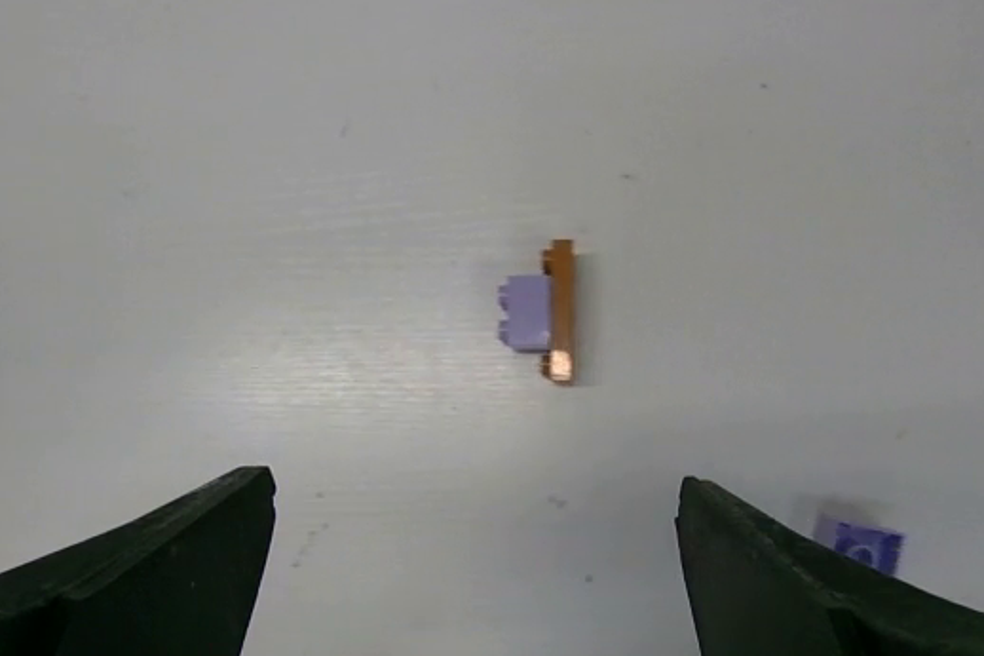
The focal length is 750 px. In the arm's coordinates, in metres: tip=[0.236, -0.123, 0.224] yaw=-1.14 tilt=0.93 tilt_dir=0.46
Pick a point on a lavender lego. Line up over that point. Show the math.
Lavender lego: at (521, 310)
Where the gripper would land: (511, 460)
Offset right in the picture ~ 0.006 m
Offset up in the picture ~ 0.068 m
Picture right, in the arm's axes = (cos(yaw), sin(yaw)) = (cos(-1.14), sin(-1.14)) = (0.418, -0.909)
Picture up, in the arm's axes = (-sin(yaw), cos(yaw)) = (0.909, 0.418)
Move = offset right * picture right + offset up * picture up = 0.006 * (0.418, -0.909) + 0.068 * (0.909, 0.418) = (0.064, 0.023) m
Goal = tip + move = (0.236, -0.123) + (0.064, 0.023) = (0.300, -0.100) m
Distance to move = sqrt(0.064**2 + 0.023**2) = 0.068 m
Lined up before moving (within 0.02 m)? 0.068 >= 0.02, so no
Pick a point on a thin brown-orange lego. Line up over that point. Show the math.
Thin brown-orange lego: at (559, 310)
Where the gripper would land: (511, 460)
Offset right in the picture ~ 0.022 m
Offset up in the picture ~ 0.068 m
Picture right, in the arm's axes = (cos(yaw), sin(yaw)) = (cos(-1.14), sin(-1.14)) = (0.418, -0.909)
Picture up, in the arm's axes = (-sin(yaw), cos(yaw)) = (0.909, 0.418)
Move = offset right * picture right + offset up * picture up = 0.022 * (0.418, -0.909) + 0.068 * (0.909, 0.418) = (0.071, 0.008) m
Goal = tip + move = (0.236, -0.123) + (0.071, 0.008) = (0.307, -0.115) m
Distance to move = sqrt(0.071**2 + 0.008**2) = 0.071 m
Lined up before moving (within 0.02 m)? 0.071 >= 0.02, so no
